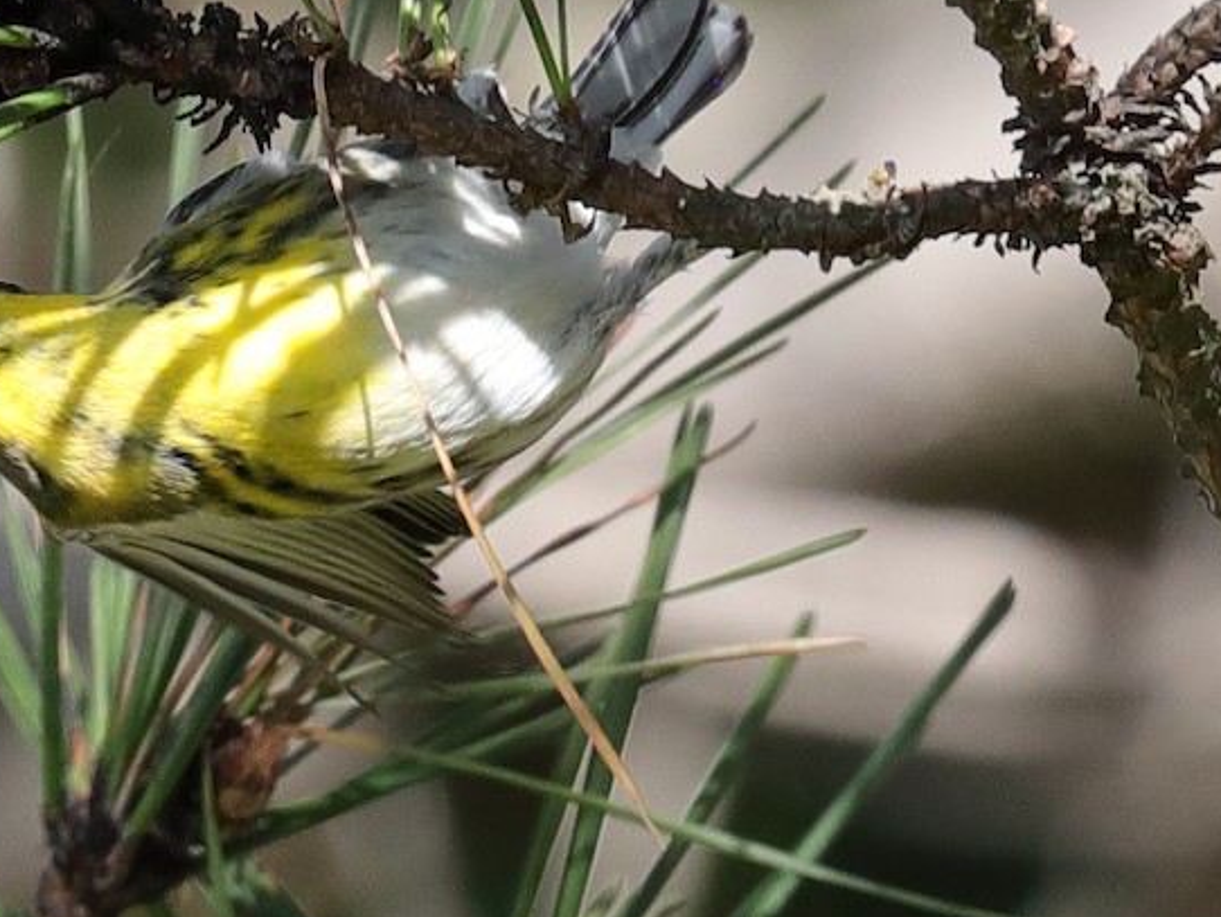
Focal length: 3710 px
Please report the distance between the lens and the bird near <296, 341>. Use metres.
roughly 0.439 metres

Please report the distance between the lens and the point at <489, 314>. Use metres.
roughly 0.435 metres

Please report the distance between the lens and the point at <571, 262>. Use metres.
roughly 0.443 metres

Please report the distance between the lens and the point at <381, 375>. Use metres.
roughly 0.437 metres

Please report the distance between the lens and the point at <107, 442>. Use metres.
roughly 0.447 metres

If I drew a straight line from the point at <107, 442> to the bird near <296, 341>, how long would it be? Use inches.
roughly 1.1 inches

